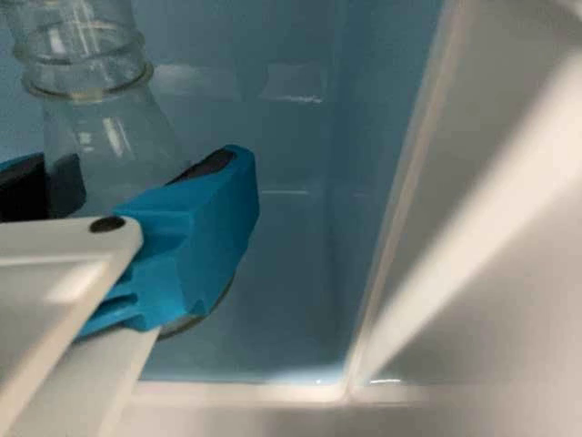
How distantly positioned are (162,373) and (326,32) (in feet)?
0.549

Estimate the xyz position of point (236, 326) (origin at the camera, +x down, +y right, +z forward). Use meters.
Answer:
(0.049, -0.023, 0.181)

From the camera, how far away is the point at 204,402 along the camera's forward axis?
0.159m

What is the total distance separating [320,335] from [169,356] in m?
0.066

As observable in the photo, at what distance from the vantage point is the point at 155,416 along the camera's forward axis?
0.154 m

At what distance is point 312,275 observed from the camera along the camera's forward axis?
0.655 ft

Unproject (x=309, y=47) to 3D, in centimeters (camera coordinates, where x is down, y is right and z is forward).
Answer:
(-8.2, 1.1, 19.1)

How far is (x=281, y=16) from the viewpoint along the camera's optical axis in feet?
0.603

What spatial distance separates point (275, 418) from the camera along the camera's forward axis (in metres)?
0.157

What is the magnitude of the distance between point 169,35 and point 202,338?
0.142 metres

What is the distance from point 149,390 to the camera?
16.1 centimetres

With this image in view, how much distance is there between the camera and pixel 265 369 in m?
0.169

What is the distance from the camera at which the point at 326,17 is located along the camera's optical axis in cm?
18.2

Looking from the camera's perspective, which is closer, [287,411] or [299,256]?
[287,411]

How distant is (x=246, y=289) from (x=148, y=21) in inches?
5.30

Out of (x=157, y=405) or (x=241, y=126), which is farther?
(x=241, y=126)

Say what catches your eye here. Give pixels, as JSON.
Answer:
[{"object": "flask", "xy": [98, 123]}]
